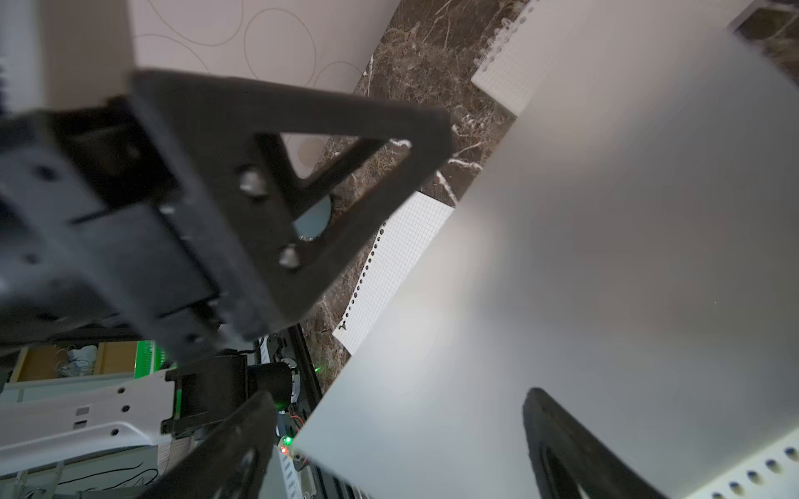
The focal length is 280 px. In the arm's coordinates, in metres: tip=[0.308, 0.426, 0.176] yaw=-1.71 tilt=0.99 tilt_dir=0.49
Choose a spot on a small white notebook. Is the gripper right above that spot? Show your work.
Small white notebook: pixel (370, 302)
Spot straight below the gripper: (540, 368)
Offset right in the picture ≈ -0.187 m
Offset up in the picture ≈ 0.056 m
Picture right, in the arm's axes = (cos(yaw), sin(yaw)) = (cos(-1.71), sin(-1.71)) = (-0.139, -0.990)
Picture up, in the arm's axes = (-sin(yaw), cos(yaw)) = (0.990, -0.139)
Move = offset right × picture right + offset up × picture up = -0.187 × (-0.139, -0.990) + 0.056 × (0.990, -0.139) = (0.081, 0.177) m
New position = tip + move = (0.308, 0.426) + (0.081, 0.177) = (0.389, 0.603) m
Distance to move = √(0.081² + 0.177²) = 0.195 m
Lined up (within 0.02 m)? 0.195 ≥ 0.02, so no
